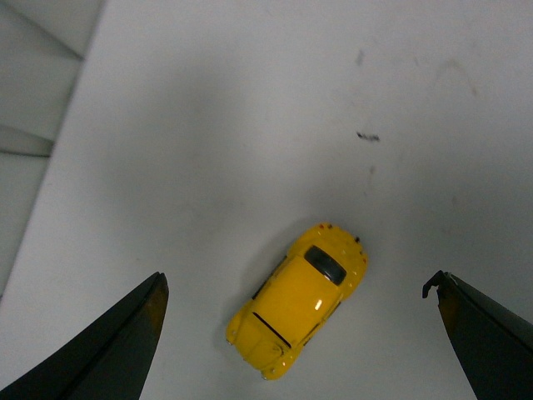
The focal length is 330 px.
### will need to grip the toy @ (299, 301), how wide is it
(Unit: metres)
About 0.041 m.

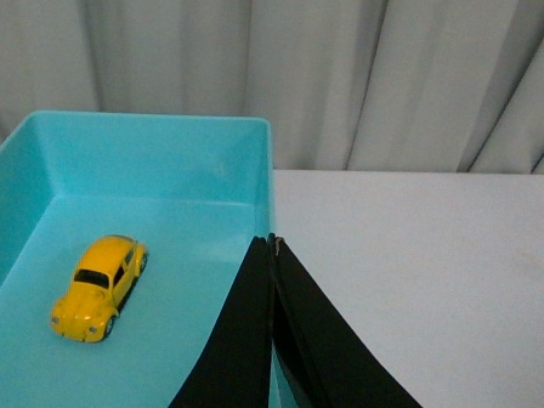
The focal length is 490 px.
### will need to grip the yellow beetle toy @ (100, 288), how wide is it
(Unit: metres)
About 0.045 m.

